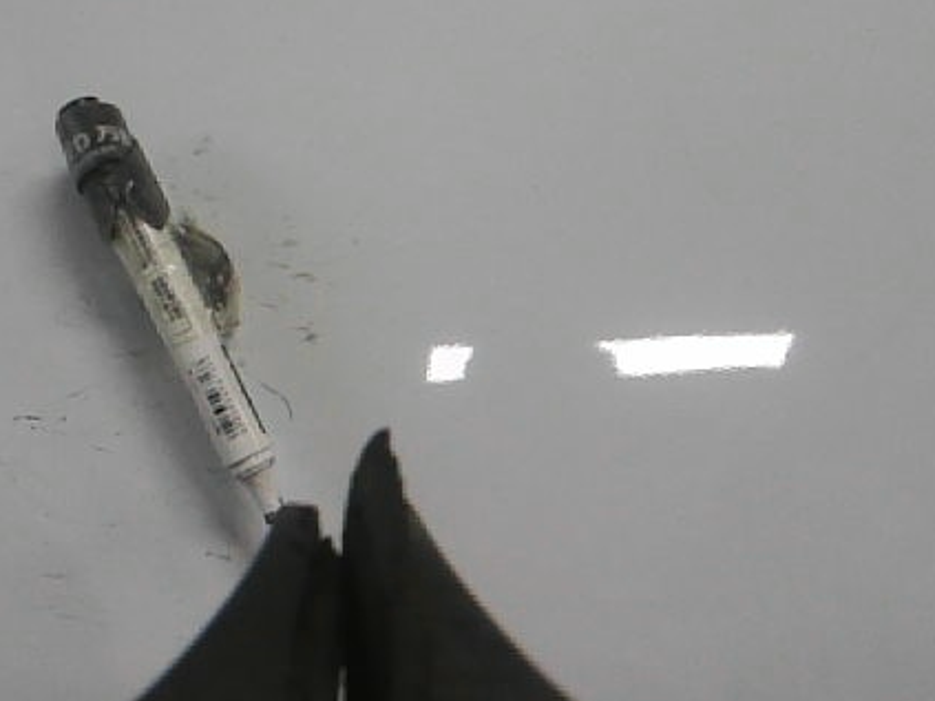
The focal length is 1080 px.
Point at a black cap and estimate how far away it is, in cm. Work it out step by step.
Position in the image: (100, 147)
Edges: (75, 99), (130, 210)
Size in pixels = sqrt((130 - 75)**2 + (210 - 99)**2) = 124 px
Physical size ~ 3.6 cm
Depth = focal length * physical size / size in pixels = 1080 * 3.6 / 124 = 31.4 cm
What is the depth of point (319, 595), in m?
0.107
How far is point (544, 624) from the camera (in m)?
0.321
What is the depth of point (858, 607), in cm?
32.1
